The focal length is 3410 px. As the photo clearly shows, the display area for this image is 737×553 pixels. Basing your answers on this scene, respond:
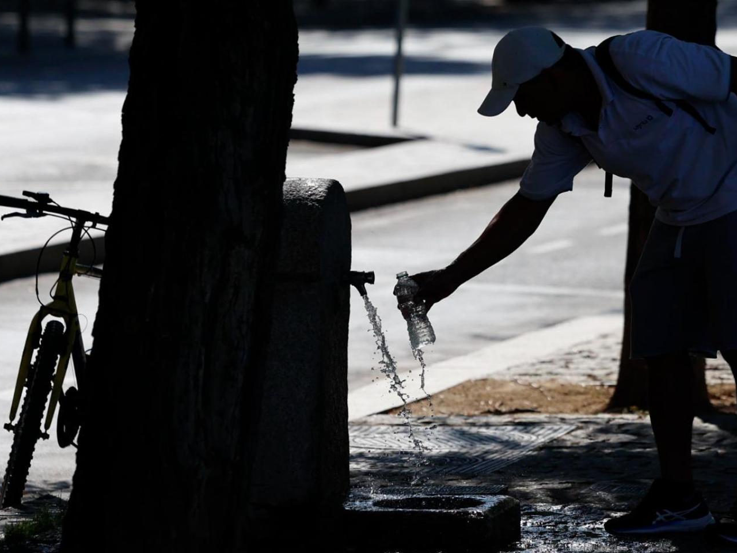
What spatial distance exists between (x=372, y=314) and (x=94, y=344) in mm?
2519

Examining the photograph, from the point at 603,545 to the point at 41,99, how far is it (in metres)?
34.8

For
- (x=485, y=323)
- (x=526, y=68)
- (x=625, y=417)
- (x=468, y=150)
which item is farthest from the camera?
(x=468, y=150)

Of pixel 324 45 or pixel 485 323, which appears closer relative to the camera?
pixel 485 323

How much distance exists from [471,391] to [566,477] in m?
4.28

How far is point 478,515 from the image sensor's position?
32.3ft

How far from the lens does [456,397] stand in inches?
628

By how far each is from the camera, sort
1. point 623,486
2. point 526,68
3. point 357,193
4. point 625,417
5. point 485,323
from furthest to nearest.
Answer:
point 357,193 > point 485,323 > point 625,417 > point 623,486 > point 526,68

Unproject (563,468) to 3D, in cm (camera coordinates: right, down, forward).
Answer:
(70, 69, 1224)

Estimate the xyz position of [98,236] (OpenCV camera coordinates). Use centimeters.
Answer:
(-190, -28, 2395)

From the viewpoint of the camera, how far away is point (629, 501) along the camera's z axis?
11.1 metres

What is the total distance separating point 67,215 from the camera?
11.7 m

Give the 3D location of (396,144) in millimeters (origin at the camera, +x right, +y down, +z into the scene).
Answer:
(303, -1428, 36999)

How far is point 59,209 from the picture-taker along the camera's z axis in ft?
37.2

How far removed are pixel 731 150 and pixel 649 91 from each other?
13.1 inches

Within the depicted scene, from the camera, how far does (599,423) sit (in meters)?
13.8

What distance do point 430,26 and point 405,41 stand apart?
11.2 metres

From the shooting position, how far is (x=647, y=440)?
13.0 metres

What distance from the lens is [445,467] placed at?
493 inches

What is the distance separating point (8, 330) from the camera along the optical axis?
19118 mm

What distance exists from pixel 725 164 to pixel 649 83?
36 cm

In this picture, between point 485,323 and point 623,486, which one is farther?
point 485,323

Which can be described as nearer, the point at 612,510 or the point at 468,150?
the point at 612,510
